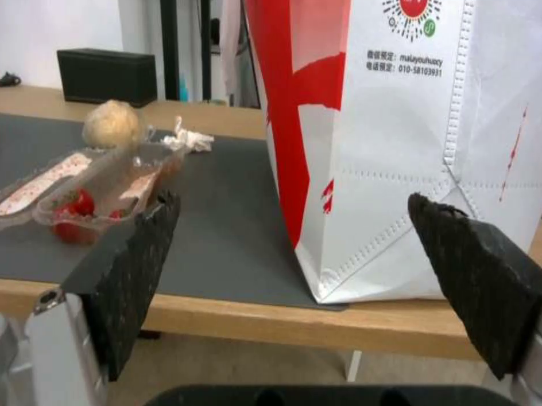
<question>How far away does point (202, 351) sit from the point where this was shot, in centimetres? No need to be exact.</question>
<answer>121 centimetres</answer>
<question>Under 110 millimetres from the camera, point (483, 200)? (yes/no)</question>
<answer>No</answer>
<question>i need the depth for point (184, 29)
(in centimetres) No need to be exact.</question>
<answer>116 centimetres</answer>
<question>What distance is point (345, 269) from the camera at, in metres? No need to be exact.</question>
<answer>0.25 metres</answer>
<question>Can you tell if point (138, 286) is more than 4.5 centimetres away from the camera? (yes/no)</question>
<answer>Yes</answer>
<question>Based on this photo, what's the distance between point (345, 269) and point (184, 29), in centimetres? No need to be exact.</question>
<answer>116 centimetres</answer>
